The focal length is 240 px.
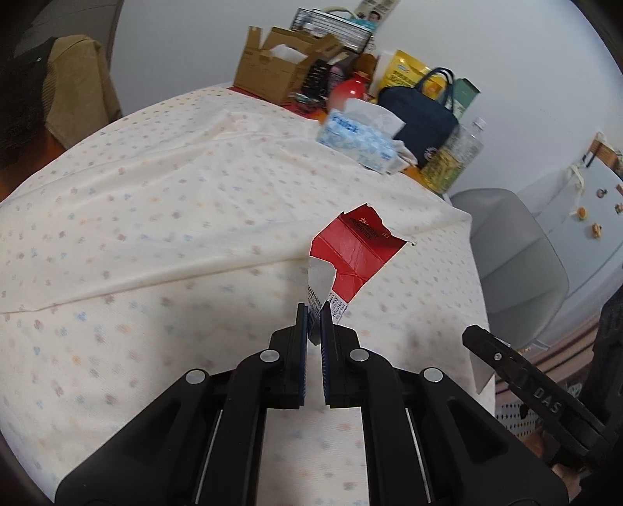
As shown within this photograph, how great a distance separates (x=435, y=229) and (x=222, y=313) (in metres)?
0.39

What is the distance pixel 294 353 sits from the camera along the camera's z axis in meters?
0.08

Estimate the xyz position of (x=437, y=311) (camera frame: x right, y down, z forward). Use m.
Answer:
(0.161, 0.079, 0.267)

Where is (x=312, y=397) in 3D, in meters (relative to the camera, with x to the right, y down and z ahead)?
(0.001, 0.109, 0.153)

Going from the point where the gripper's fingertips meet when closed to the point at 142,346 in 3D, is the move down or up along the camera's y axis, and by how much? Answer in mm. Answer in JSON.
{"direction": "down", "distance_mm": 31}

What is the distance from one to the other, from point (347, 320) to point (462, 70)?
3.289 feet

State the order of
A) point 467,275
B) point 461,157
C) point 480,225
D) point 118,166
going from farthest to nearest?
point 480,225
point 461,157
point 467,275
point 118,166

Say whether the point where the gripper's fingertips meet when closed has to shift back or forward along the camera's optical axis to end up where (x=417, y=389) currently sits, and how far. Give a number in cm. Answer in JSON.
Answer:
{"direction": "back", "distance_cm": 7.1}

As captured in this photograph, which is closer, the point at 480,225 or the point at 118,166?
the point at 118,166

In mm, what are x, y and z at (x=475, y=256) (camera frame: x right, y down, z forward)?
(481, 19, 585)

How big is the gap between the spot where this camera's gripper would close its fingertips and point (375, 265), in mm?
49

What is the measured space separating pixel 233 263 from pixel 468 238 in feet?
1.72

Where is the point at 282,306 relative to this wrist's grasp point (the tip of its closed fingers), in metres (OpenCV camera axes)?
(-0.023, 0.012, 0.062)

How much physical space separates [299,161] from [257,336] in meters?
0.24

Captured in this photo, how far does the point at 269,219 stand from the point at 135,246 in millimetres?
135

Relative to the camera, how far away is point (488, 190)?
0.56m

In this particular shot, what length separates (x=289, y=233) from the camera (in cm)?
22.1

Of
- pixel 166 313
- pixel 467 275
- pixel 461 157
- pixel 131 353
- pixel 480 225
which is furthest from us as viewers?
pixel 480 225

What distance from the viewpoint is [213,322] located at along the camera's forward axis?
160 millimetres

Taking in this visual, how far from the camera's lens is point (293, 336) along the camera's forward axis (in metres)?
0.09

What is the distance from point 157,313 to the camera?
14.3 centimetres

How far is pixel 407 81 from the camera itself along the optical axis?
56.6 centimetres

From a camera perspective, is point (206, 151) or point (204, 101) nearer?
point (206, 151)

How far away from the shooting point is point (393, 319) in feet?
0.76

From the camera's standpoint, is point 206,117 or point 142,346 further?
point 206,117

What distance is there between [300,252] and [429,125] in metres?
0.54

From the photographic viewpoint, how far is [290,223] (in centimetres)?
23.8
